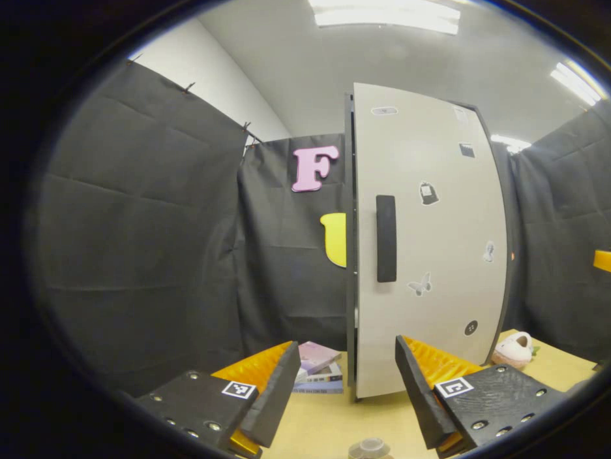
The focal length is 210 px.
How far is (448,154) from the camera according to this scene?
1.254ft

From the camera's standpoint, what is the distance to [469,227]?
1.166ft

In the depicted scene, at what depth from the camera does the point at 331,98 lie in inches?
94.06

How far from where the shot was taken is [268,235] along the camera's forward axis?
46.75 inches

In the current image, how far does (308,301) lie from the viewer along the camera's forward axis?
1.038 m

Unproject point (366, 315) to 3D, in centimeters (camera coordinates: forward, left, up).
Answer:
(37.5, -11.6, -19.7)

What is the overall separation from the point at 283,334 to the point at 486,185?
3.881 feet

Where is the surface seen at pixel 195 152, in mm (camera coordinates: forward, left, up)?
(954, 620, 465)

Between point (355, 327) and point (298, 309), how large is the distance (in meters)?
0.710

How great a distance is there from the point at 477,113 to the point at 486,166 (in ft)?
0.778

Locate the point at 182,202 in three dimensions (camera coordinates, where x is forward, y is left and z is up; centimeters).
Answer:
(88.4, 60.8, 14.5)

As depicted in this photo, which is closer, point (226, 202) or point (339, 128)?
point (226, 202)

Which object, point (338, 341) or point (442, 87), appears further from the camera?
point (442, 87)

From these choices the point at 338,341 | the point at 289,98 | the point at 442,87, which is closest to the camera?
the point at 338,341

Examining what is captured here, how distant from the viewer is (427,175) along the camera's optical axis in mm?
388

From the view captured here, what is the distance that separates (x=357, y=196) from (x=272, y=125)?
291.5 centimetres

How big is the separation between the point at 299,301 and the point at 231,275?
16.43 inches

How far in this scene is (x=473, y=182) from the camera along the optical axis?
0.362 meters

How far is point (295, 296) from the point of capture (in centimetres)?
106.3

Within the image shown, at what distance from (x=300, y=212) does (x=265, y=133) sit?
195.4 centimetres

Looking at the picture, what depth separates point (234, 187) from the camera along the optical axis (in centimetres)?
129.0

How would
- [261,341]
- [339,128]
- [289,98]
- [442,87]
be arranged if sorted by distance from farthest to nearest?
1. [339,128]
2. [289,98]
3. [442,87]
4. [261,341]

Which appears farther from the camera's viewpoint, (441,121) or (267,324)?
(267,324)
